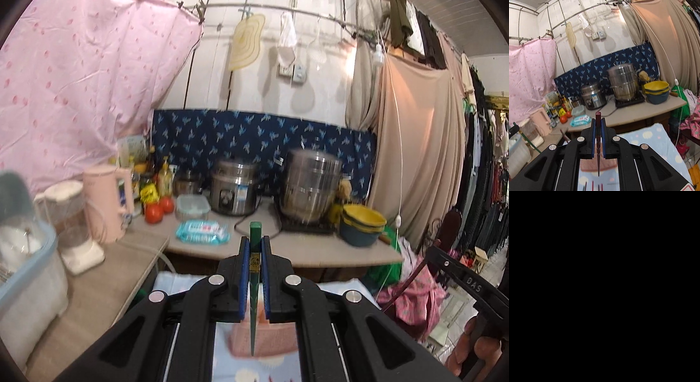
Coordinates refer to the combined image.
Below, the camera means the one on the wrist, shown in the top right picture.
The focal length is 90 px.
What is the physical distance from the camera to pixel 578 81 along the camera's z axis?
3.913 feet

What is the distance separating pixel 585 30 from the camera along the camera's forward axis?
0.839 meters

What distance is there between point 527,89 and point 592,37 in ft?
3.384

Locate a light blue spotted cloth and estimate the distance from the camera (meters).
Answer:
[649, 140], 0.409 meters

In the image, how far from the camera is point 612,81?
2.662 feet

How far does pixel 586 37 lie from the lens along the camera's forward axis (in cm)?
108.0

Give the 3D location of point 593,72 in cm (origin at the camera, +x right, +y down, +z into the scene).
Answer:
(-14.3, -28.9, 112.2)

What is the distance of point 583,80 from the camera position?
117.7cm

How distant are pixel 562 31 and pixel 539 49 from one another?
0.470 metres

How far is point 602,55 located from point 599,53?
1.97 inches

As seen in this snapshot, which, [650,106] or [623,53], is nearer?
[650,106]

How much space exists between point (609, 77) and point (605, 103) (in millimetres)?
316

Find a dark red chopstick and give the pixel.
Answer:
(598,161)

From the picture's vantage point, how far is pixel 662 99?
647 millimetres

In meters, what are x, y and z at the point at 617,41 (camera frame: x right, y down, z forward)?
(0.187, -0.720, 1.071)

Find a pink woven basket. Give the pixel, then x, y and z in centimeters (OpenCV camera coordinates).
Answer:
(608,163), at (2.2, 29.3, 31.0)

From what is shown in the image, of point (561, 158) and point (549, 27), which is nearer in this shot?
point (561, 158)

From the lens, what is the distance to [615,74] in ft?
2.505

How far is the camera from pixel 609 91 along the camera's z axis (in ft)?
3.952
